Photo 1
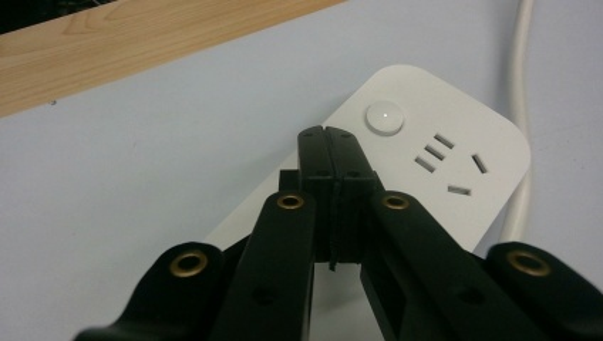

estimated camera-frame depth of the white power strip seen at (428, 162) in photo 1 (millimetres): 114
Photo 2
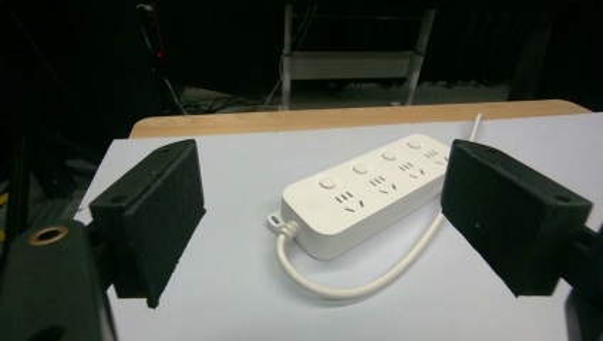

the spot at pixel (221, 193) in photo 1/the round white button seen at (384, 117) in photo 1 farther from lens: spot at pixel (221, 193) in photo 1
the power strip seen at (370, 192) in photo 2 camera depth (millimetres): 279
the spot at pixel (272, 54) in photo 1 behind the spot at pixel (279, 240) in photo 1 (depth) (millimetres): 115
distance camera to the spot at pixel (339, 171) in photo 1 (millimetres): 82
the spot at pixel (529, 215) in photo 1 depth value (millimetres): 133
